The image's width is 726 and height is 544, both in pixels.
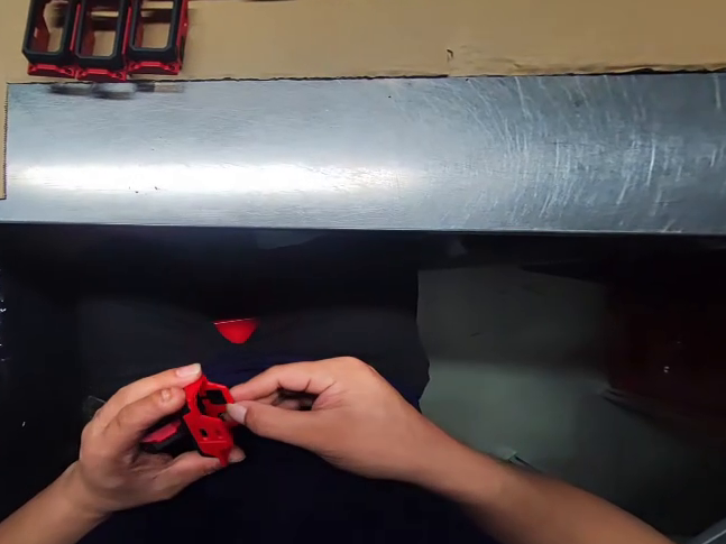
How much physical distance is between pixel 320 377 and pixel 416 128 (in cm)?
20.9

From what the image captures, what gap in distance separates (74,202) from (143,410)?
0.182 metres

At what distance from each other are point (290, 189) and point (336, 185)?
29 millimetres

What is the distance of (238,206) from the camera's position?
0.745ft

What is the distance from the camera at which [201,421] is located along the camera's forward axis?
0.169 m

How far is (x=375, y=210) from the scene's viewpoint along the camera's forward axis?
0.844 feet

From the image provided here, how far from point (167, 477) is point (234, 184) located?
246 millimetres

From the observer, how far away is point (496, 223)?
283mm

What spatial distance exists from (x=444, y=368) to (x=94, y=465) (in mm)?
1184

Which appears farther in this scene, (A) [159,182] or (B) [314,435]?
(A) [159,182]

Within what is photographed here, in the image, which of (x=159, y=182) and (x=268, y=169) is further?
(x=268, y=169)

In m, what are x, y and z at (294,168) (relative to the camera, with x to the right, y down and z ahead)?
(-0.041, -0.088, 0.239)

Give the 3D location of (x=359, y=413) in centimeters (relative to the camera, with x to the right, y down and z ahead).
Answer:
(0.0, 9.6, 19.2)

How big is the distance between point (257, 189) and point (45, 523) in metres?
0.327

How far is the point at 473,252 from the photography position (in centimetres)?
119.5

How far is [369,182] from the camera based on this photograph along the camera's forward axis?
25.5cm

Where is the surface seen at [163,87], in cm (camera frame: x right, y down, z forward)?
(-12.1, -16.1, 21.3)

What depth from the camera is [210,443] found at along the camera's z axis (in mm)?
175

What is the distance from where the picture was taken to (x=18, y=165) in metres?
0.177

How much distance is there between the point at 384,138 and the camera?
0.258 m

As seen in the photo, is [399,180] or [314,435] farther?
[399,180]
